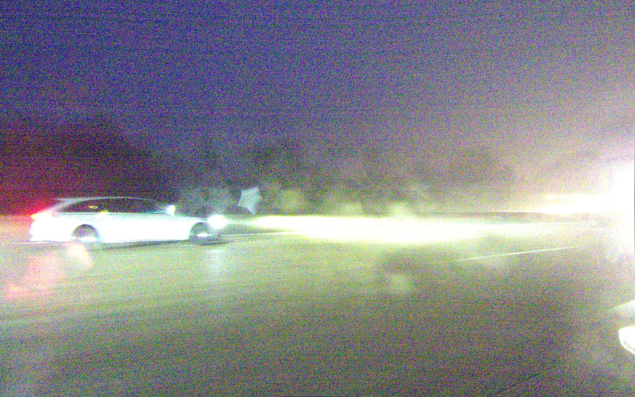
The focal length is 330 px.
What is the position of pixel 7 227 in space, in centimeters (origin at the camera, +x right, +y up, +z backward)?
(-769, -63, -800)

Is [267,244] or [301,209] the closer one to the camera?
[267,244]

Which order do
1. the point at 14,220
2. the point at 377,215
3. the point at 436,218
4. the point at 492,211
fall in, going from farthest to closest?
the point at 492,211 > the point at 436,218 > the point at 377,215 > the point at 14,220

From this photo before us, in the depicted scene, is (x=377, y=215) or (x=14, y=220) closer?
(x=14, y=220)

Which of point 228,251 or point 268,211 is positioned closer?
point 228,251

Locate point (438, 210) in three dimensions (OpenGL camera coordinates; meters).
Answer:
(7.70, -0.62, -21.17)

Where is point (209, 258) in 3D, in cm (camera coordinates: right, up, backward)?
(-267, -134, -783)

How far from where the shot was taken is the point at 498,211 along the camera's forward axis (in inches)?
965

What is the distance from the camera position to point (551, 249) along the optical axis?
404 inches

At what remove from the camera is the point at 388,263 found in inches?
299

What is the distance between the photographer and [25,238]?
817cm

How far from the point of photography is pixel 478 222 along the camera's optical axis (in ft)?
72.9

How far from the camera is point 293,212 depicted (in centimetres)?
1583

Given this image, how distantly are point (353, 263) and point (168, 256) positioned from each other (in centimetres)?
446

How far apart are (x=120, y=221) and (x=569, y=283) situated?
10839mm

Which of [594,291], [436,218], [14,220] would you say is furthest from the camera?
[436,218]

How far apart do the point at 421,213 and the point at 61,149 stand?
145ft

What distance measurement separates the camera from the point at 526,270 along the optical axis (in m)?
7.28

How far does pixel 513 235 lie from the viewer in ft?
46.8

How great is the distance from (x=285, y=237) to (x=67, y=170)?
144ft

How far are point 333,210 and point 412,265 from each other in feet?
42.8

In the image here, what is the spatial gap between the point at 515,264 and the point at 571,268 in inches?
44.2

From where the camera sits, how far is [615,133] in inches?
1417
